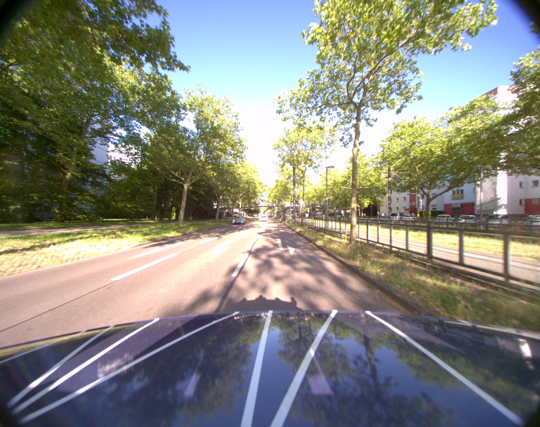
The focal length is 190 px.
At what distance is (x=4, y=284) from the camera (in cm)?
499

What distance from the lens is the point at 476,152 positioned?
18711 mm

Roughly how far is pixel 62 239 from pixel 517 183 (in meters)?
54.1

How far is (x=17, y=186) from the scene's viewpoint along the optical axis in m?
14.7

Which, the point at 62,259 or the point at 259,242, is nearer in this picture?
the point at 62,259

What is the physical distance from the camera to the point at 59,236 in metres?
10.3

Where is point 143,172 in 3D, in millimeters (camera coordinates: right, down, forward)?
(-15936, -5308, 23674)

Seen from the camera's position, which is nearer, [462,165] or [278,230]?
[278,230]

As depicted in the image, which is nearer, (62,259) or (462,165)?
(62,259)

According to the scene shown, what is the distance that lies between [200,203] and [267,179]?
1732cm

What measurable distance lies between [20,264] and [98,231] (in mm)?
8629

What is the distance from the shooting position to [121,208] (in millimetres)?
22196

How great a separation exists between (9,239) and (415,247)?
18329 millimetres

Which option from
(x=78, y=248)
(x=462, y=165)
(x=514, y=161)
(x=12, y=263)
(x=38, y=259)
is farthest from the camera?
(x=462, y=165)

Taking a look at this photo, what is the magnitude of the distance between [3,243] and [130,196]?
19.4 m

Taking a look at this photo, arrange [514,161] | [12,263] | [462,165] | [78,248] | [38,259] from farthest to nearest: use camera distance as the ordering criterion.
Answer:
[462,165], [514,161], [78,248], [38,259], [12,263]

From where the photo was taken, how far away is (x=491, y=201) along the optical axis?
3074cm

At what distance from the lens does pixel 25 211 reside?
50.8ft

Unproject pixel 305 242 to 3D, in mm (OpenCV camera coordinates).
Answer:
(2006, 1541, 10912)

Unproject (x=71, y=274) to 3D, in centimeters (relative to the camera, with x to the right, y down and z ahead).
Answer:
(-609, 179, 580)

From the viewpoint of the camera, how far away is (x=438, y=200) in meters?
43.7

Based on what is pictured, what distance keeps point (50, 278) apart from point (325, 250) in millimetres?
8857

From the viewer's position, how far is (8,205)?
14.2m
